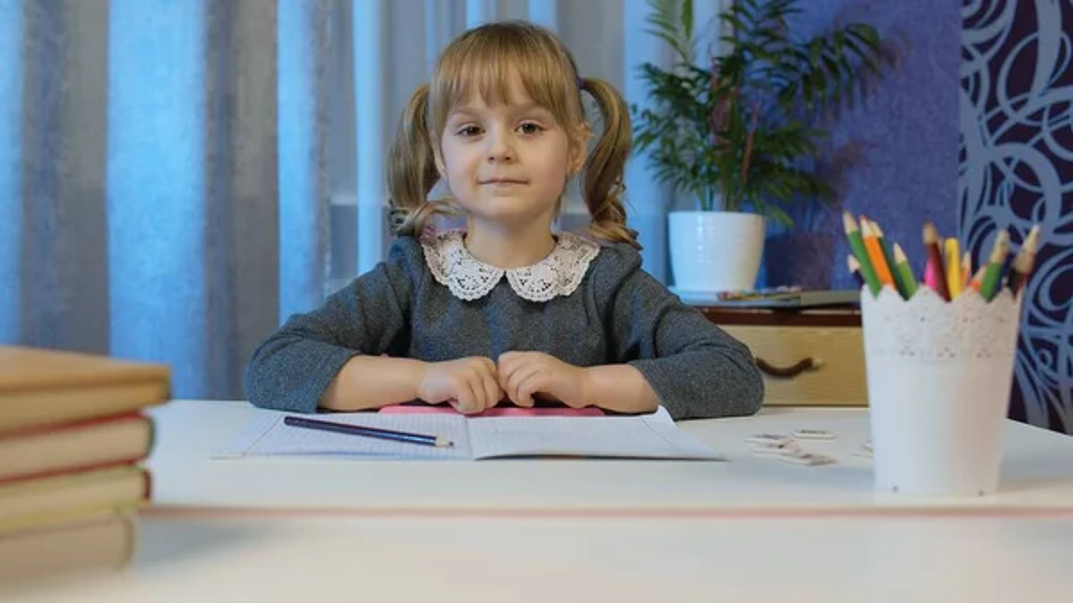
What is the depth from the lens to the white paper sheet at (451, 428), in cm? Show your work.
Edge pixels: (212, 453), (723, 456)
True size parallel to the image plane ≈ 40.2 cm
Size in pixels = sqrt((723 - 212)^2 + (456 - 453)^2) = 511 px
Focal length ≈ 1230 px
Distance = focal length * true size / size in pixels = 1230 * 40.2 / 511 = 96.8 cm
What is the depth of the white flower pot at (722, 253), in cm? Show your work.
Edge pixels: (669, 252), (762, 252)
True size parallel to the image plane ≈ 20.0 cm
Size in pixels = 762 - 669 = 93 px
Distance = focal length * true size / size in pixels = 1230 * 20.0 / 93 = 264.5 cm
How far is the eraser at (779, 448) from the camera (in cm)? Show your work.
Edge pixels: (754, 446), (803, 450)
True size parallel to the image plane ≈ 3.8 cm
Size in pixels = sqrt((803 - 754)^2 + (450 - 446)^2) = 49 px
Distance = focal length * true size / size in pixels = 1230 * 3.8 / 49 = 95.4 cm
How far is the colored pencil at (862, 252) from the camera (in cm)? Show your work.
Edge pixels: (844, 211), (876, 295)
True size parallel to the image plane ≈ 5.7 cm
Size in pixels = sqrt((876 - 844)^2 + (295 - 211)^2) = 90 px
Distance = focal length * true size / size in pixels = 1230 * 5.7 / 90 = 77.9 cm
